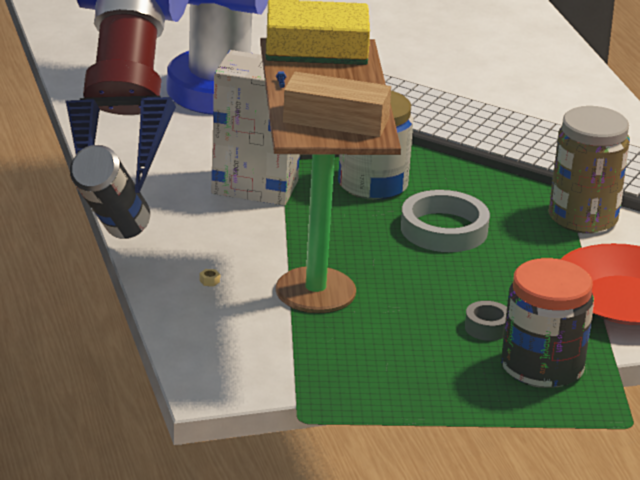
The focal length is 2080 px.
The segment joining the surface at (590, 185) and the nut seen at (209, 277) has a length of forty-four centimetres.
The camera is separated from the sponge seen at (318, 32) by two hundred thirteen centimetres.
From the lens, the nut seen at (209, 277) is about two hundred twenty-two centimetres away.
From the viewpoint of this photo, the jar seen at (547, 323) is two hundred four centimetres away.
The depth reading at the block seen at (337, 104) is two hundred one centimetres.
